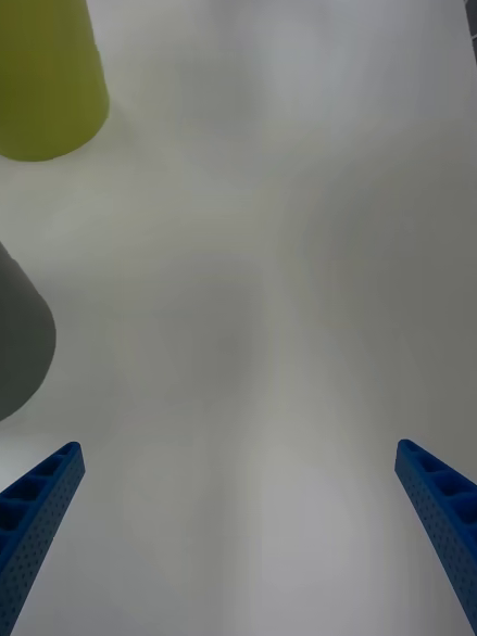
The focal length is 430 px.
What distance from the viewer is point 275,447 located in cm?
35.9

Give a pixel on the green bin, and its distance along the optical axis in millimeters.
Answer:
(38, 79), 413 millimeters

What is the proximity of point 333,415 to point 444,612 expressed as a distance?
0.165m

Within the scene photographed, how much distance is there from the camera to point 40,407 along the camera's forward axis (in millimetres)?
380

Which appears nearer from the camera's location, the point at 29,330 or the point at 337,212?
the point at 29,330

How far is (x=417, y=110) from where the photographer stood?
515 millimetres

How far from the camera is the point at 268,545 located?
0.329 meters

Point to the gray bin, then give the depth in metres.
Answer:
[10,352], 0.336 metres

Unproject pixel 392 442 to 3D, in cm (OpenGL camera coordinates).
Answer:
(13.1, -10.6, -35.7)

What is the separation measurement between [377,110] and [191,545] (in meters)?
0.510

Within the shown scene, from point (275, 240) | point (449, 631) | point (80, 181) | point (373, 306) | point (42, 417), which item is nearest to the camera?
point (449, 631)

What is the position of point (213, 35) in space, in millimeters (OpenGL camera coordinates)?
(-33, 377, -577)

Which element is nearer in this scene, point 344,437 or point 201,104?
point 344,437

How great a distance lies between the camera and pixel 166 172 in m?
0.484

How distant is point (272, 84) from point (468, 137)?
0.244m

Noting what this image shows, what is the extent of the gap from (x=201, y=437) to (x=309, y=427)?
93mm

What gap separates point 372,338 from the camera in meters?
0.396

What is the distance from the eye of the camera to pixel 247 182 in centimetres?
47.5

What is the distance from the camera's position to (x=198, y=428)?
368 mm
